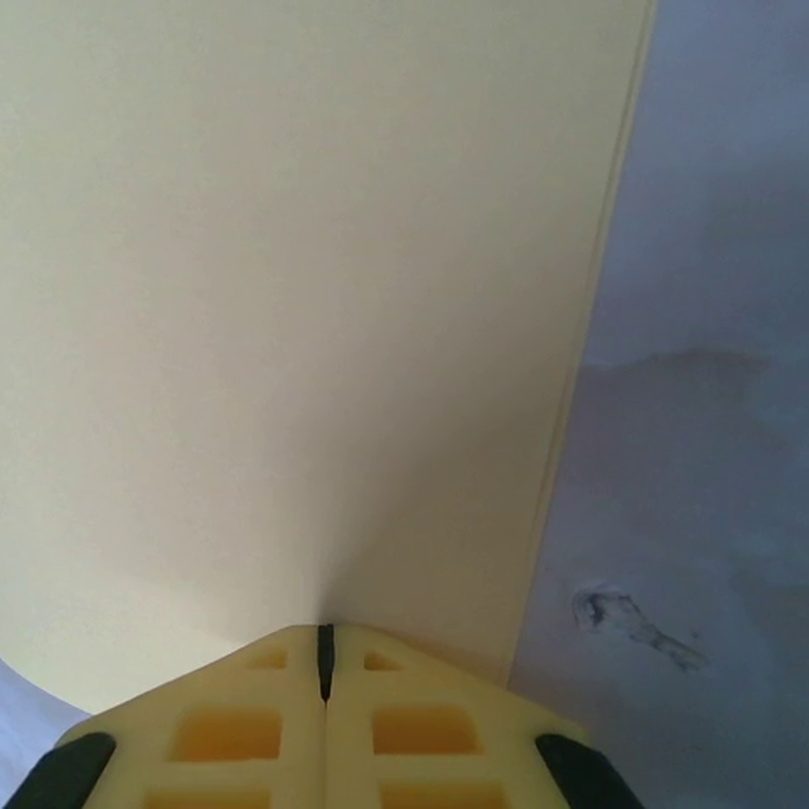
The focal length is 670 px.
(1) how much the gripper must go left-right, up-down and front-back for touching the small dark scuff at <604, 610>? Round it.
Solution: right: 3 cm, then up: 2 cm, then back: 1 cm
